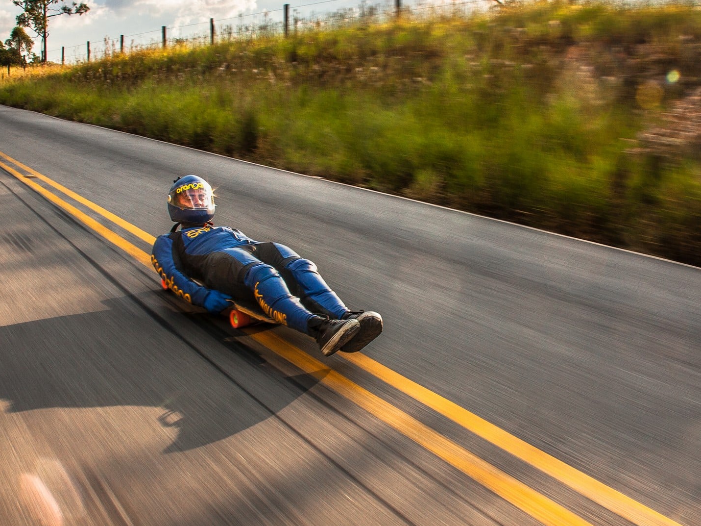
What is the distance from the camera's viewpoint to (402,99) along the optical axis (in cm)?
1157

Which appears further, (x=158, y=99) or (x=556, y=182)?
(x=158, y=99)

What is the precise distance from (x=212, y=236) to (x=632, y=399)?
2640 mm

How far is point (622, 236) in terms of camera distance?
648 centimetres

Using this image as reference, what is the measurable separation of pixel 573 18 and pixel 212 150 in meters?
7.07

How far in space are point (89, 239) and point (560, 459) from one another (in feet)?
15.0

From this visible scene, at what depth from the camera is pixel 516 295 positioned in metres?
4.68

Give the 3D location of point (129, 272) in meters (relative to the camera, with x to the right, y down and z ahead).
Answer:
(-1.70, 0.07, 4.99)

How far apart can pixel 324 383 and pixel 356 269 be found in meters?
1.97

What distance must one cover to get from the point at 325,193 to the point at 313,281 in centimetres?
453

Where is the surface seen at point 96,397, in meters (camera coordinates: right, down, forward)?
(-1.23, 0.65, 3.15)

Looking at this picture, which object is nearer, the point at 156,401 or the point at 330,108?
the point at 156,401

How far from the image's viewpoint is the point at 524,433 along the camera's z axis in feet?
9.60

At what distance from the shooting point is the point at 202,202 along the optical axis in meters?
4.48

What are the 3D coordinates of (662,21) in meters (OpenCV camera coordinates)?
(4.90, -3.79, 10.44)

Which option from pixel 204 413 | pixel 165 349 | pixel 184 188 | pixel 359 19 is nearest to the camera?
pixel 204 413

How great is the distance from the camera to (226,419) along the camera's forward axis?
2.98 meters

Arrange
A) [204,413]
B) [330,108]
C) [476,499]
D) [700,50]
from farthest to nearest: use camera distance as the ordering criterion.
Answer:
1. [330,108]
2. [700,50]
3. [204,413]
4. [476,499]

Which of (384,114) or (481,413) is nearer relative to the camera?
(481,413)

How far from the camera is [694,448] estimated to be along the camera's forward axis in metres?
2.87

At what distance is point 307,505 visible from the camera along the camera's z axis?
241 centimetres

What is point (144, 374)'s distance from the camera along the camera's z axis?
3391 mm

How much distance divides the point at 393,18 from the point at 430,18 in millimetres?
1313
